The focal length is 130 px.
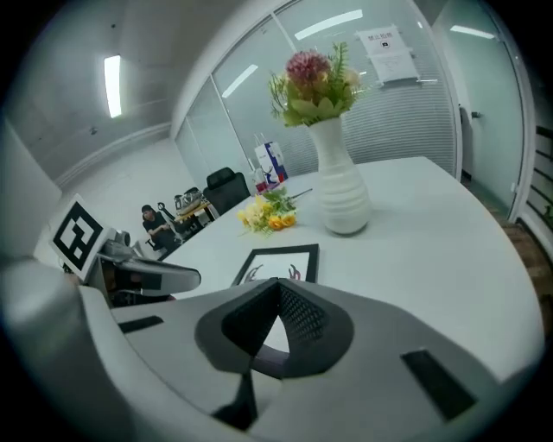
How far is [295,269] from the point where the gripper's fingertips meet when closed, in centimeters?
11.6

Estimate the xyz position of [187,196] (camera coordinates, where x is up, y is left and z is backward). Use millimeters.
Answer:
(273, 1251, -1561)

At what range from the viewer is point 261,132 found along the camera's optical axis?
4.421 ft

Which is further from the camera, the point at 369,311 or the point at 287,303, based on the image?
the point at 287,303

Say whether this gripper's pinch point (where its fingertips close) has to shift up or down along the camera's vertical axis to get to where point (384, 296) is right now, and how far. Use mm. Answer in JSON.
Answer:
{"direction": "down", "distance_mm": 48}

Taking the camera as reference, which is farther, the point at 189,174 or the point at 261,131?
the point at 189,174

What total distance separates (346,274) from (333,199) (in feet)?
0.394

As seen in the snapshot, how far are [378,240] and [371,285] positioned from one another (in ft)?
0.296

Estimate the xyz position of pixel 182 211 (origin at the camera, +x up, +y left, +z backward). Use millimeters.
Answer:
(72, 1326, -1550)

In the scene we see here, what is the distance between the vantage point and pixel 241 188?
5.062 ft

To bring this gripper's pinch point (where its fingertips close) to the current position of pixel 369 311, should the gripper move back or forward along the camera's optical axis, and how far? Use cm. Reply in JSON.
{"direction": "back", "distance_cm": 5.7}

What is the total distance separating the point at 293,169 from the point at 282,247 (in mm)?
1280

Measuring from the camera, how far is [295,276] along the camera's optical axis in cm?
20.1

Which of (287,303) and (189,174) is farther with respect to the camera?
(189,174)

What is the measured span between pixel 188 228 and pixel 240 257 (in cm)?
319.6

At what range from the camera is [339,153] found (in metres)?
0.180

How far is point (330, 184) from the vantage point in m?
0.203

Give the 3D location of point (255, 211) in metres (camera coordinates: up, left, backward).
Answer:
(0.013, 0.072, -0.385)

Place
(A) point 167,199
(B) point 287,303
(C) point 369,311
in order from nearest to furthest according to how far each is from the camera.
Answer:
(C) point 369,311 < (B) point 287,303 < (A) point 167,199

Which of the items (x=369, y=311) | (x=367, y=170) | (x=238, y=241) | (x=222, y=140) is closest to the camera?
(x=369, y=311)

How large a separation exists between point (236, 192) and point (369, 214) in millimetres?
1512

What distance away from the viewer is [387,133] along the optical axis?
0.732 m

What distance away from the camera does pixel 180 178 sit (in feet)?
9.750

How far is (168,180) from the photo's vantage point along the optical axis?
2.767 metres

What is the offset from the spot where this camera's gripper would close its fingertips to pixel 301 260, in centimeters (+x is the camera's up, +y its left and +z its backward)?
(-2.4, -4.6, -11.5)

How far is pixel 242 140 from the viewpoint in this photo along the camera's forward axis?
61.41 inches

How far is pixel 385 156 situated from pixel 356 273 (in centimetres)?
115.0
